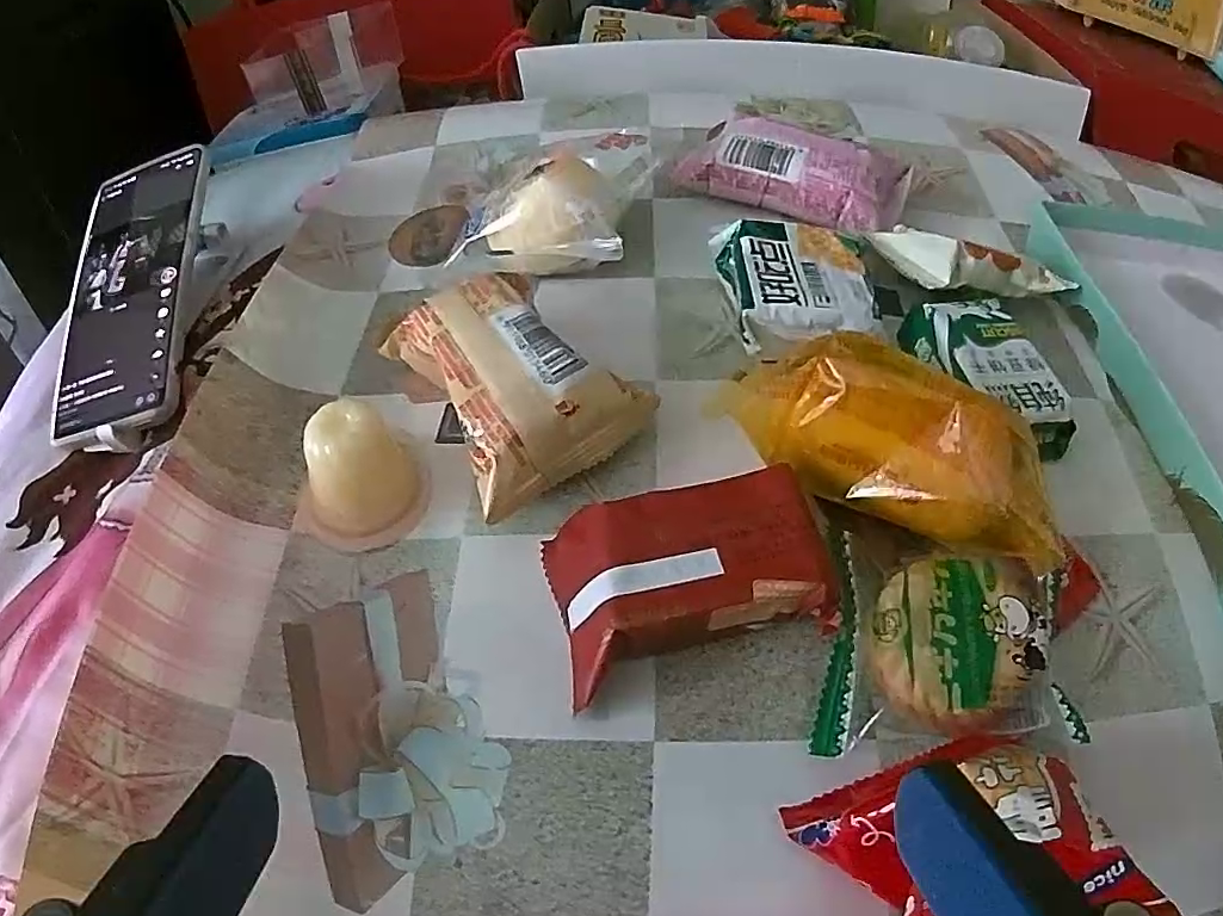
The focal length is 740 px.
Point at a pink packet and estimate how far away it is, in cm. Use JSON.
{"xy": [783, 171], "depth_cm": 29.4}
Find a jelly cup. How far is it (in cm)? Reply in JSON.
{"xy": [359, 463], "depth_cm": 21.9}
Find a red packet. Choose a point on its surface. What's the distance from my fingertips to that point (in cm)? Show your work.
Where the fingertips would meet: pixel (580, 746), depth ≈ 13.1 cm
Red packet: pixel (687, 564), depth ≈ 19.3 cm
Ahead = object depth - fingertip depth = 19.3 - 13.1 = 6.2 cm
Right of the fingertips ≈ 2.8 cm
Down from the fingertips ≈ -3.2 cm
Straight-line distance = √(ahead² + right² + down²) = √(6.2² + 2.8² + (-3.2)²) = 7.5 cm
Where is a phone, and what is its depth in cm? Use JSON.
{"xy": [127, 296], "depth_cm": 29.0}
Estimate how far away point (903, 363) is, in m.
0.190
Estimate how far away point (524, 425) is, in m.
0.218
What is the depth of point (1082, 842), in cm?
11.5
